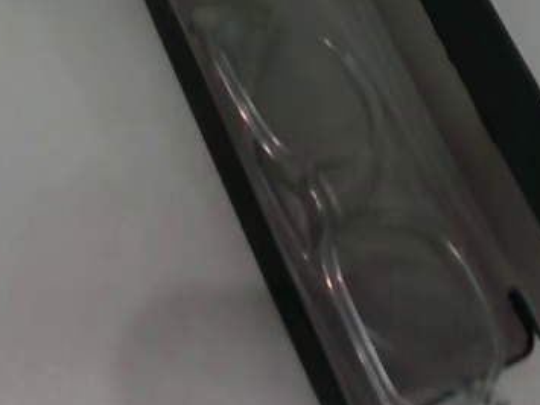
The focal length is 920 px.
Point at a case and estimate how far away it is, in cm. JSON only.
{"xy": [431, 229], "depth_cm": 26.5}
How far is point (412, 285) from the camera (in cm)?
25.6
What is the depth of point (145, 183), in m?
0.25
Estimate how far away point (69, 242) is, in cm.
23.9
